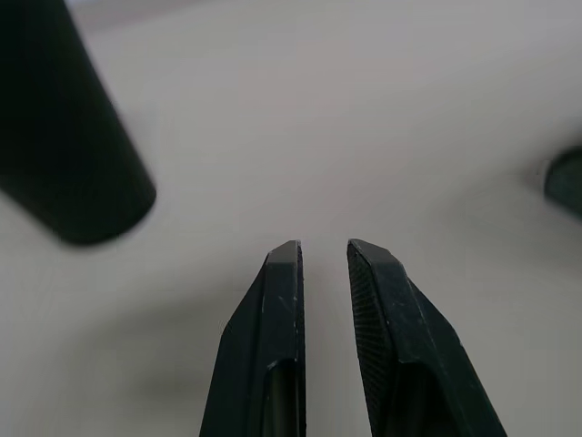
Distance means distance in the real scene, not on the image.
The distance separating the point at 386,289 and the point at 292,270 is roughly 19 mm.
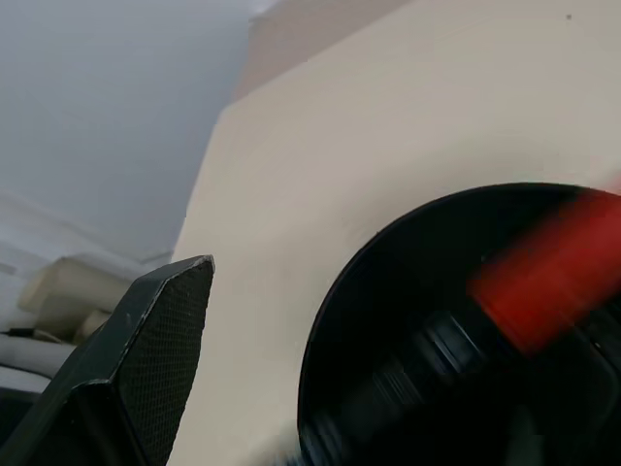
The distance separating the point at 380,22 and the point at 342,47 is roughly 43 mm.
